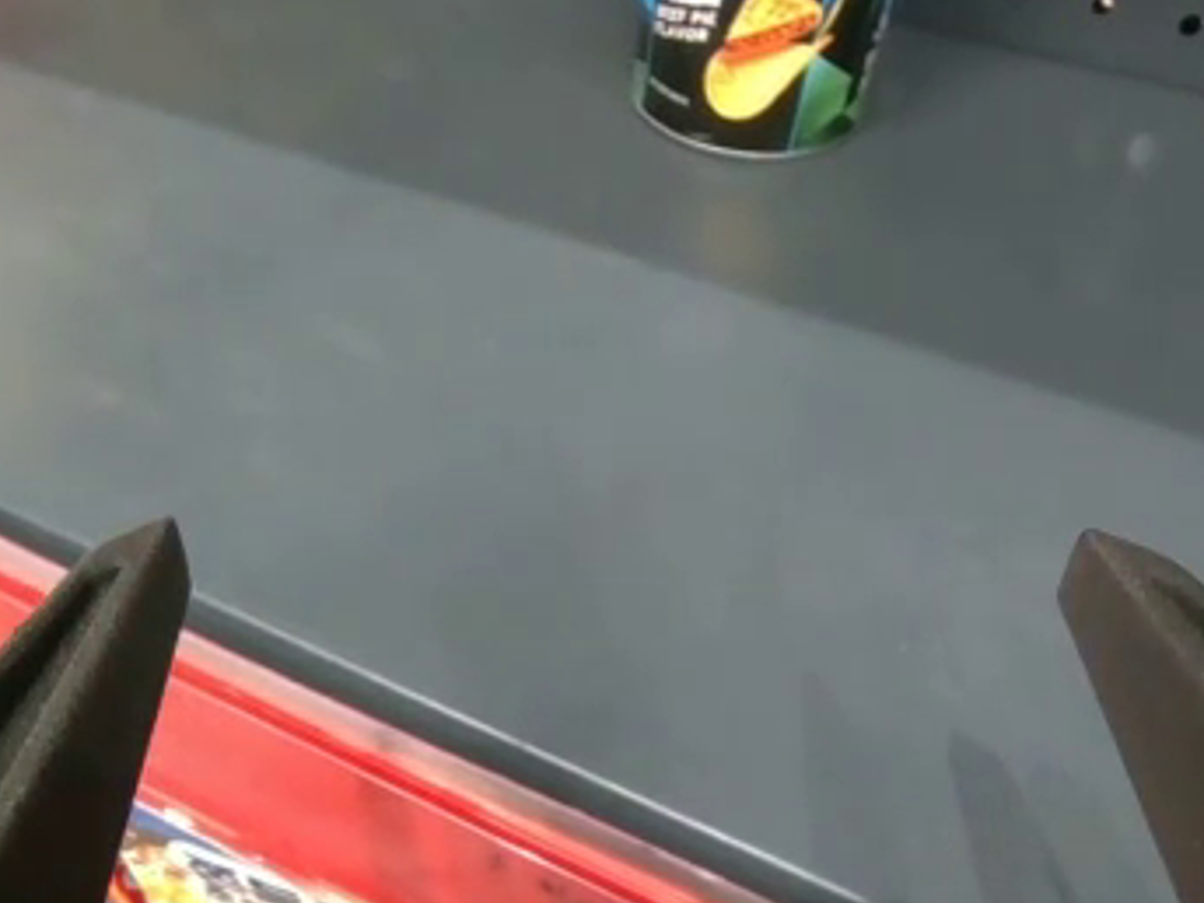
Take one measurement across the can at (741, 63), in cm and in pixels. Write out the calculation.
Real size ≈ 6.1 cm
Endpoints: (638, 63), (869, 63)
Apparent size = 869 - 638 = 231 px
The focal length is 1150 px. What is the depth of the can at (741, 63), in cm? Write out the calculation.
Depth = focal length × real size / apparent size = 1150 × 6.1 / 231 = 30.4 cm
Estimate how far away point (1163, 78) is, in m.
0.338
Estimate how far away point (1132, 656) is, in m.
0.110
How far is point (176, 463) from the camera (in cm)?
22.9
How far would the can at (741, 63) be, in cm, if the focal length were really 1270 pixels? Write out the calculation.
Depth = focal length × real size / apparent size = 1270 × 6.1 / 231 = 33.5 cm
